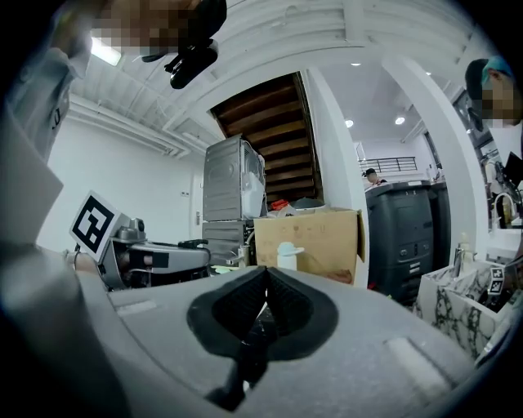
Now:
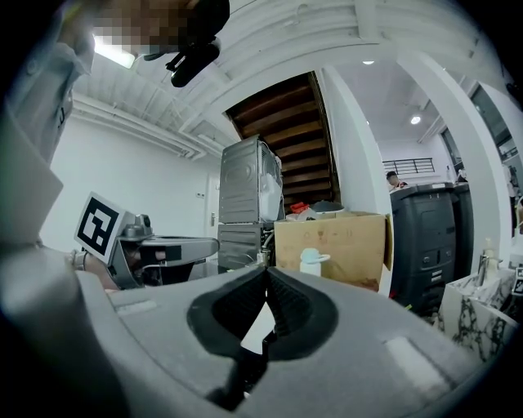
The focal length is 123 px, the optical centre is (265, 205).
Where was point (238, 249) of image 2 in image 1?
[222, 246]
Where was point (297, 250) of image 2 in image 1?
[275, 244]
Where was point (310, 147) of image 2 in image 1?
[293, 146]
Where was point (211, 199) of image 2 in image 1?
[195, 198]
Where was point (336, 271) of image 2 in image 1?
[312, 263]
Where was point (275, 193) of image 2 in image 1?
[258, 191]
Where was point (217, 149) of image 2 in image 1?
[201, 147]
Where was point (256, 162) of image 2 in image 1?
[238, 161]
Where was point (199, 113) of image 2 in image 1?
[184, 111]
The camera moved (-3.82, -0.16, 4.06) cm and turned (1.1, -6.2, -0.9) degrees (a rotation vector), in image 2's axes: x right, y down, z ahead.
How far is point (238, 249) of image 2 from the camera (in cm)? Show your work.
Match in image 1: (222, 246)
Lens distortion: small
Without the rotation = (222, 246) rotated by (-1.1, 6.2, 0.9) degrees = (236, 247)
Disparity in x = 236 - 238 = -2 px, too small to triangulate
Estimated depth ≈ 105.3 cm
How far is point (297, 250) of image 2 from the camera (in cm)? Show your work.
Match in image 1: (275, 244)
Lens distortion: small
Without the rotation = (275, 244) rotated by (-1.1, 6.2, 0.9) degrees = (288, 247)
Disparity in x = 288 - 297 = -9 px, too small to triangulate
Estimated depth ≈ 56.1 cm
